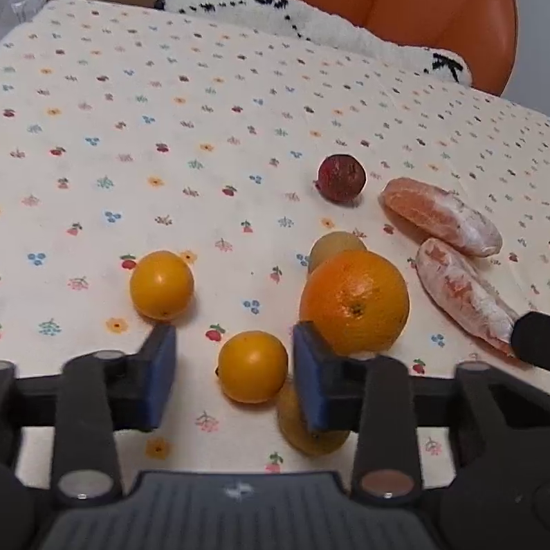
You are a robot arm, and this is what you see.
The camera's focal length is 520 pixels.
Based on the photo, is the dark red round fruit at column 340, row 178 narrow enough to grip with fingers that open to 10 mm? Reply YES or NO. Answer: NO
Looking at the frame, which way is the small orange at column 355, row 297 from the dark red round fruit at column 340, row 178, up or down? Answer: down
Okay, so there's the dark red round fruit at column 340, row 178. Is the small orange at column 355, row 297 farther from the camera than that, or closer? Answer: closer
